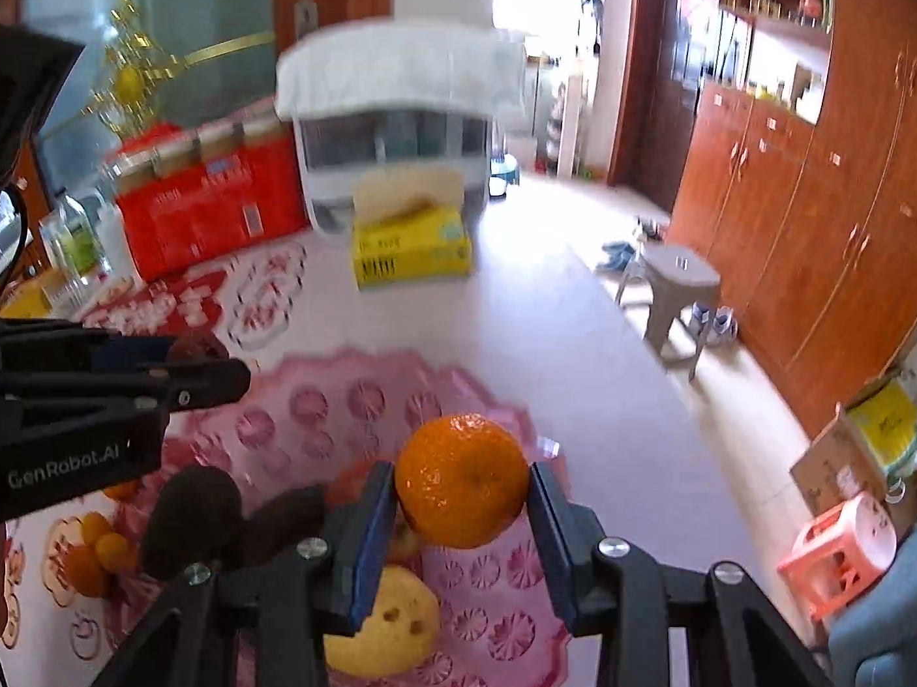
If someone subtracted the length of the orange at pixel x=461, y=470 from the length of the yellow tissue box at pixel x=421, y=244 and got a negative number, did they make an error?
Answer: yes
Photographed from the same distance, which would take up more pixels in the image, the yellow tissue box at pixel x=421, y=244 or the orange at pixel x=461, y=470?
Answer: the yellow tissue box
